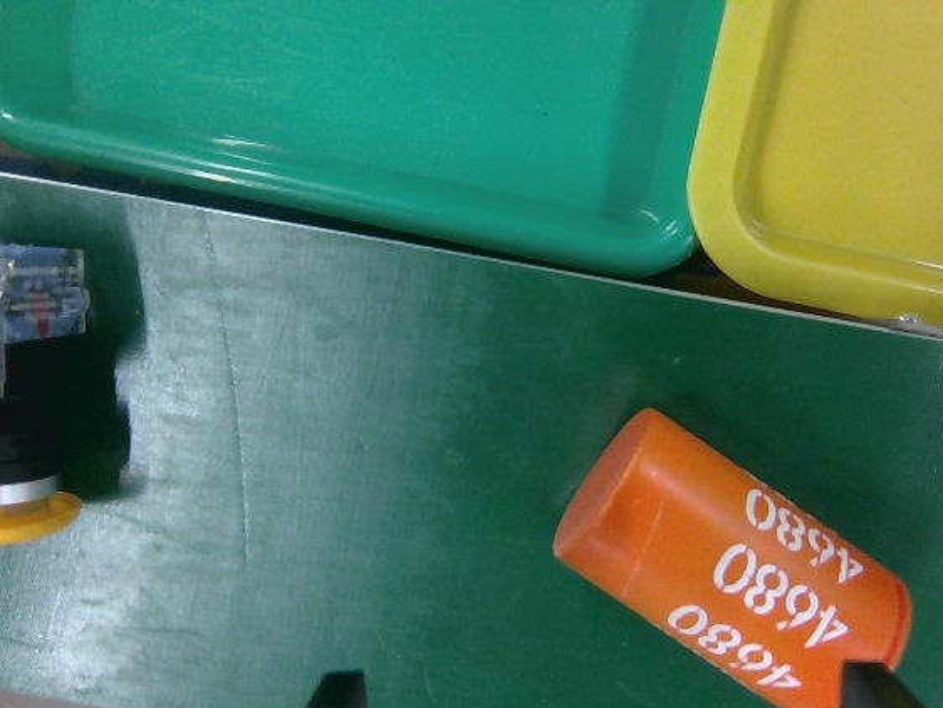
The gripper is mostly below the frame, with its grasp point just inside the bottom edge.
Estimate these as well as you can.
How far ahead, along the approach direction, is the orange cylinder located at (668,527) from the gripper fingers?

Approx. 2.7 cm.

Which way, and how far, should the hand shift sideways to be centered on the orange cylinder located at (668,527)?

I'd say 1.8 cm to the right.

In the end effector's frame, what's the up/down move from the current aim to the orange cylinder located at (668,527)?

Shift 2.5 cm up to line up.

